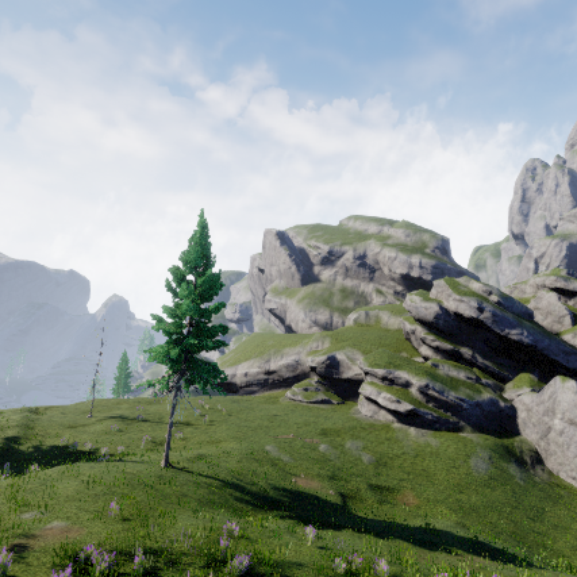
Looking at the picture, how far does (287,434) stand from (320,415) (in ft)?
23.3

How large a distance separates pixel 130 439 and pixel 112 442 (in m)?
1.27

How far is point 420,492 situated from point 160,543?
68.8ft

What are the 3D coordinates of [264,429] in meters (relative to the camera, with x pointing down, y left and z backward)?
(12.09, 1.97, -38.82)

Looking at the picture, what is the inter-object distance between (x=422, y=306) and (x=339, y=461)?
71.4 ft

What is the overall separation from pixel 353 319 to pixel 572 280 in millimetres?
28832

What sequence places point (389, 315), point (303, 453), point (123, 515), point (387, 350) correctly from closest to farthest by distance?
point (123, 515)
point (303, 453)
point (387, 350)
point (389, 315)

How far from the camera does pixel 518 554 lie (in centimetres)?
2432

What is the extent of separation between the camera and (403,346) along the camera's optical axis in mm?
54003

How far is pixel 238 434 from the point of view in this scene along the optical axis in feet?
120

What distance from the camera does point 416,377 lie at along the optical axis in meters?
43.8

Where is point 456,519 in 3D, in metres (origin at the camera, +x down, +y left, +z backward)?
(14.70, -10.81, -28.49)

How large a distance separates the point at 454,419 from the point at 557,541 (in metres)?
13.3

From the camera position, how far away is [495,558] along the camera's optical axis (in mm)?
22569

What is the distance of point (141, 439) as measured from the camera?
34.7 metres

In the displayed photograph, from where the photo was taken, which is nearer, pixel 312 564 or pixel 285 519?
pixel 312 564

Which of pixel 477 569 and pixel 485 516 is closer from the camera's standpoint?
pixel 477 569

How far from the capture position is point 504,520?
29.9 metres

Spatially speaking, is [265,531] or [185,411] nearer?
[265,531]

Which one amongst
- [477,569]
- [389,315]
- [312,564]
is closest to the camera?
[312,564]

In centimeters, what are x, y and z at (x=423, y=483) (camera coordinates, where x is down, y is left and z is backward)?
(1435, -1013, -3293)

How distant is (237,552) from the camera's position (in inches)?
630

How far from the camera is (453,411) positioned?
42009 mm
